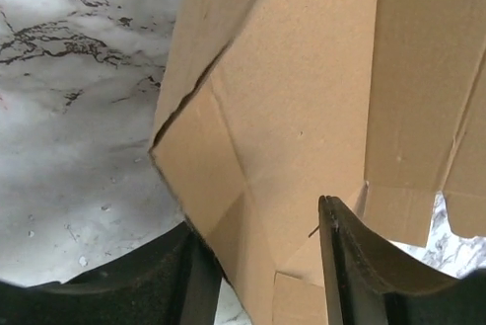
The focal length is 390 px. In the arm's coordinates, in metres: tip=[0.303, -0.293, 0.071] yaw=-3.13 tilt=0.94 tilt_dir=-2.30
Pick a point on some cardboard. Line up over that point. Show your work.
Cardboard: at (467, 15)
Where the gripper would land: (197, 174)
Error right in the picture ≈ 0.080 m
Error up in the picture ≈ 0.072 m
Picture right, in the arm's axes = (cos(yaw), sin(yaw)) = (cos(-3.13), sin(-3.13)) = (-1.000, -0.012)
Picture up, in the arm's axes = (-sin(yaw), cos(yaw)) = (0.012, -1.000)
Move = error right × picture right + error up × picture up = 0.080 × (-1.000, -0.012) + 0.072 × (0.012, -1.000) = (-0.079, -0.073) m
Target = tip + move = (0.303, -0.293) + (-0.079, -0.073) = (0.224, -0.366) m
Length of the move = √((-0.079)² + (-0.073)²) = 0.108 m
Lined up before moving (within 0.02 m)? 0.108 ≥ 0.02, so no
